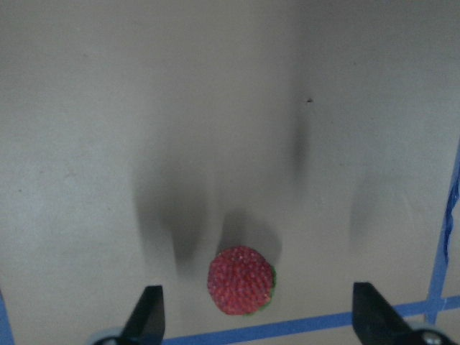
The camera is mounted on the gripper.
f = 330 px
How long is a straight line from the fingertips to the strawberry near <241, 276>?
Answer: 0.5 in
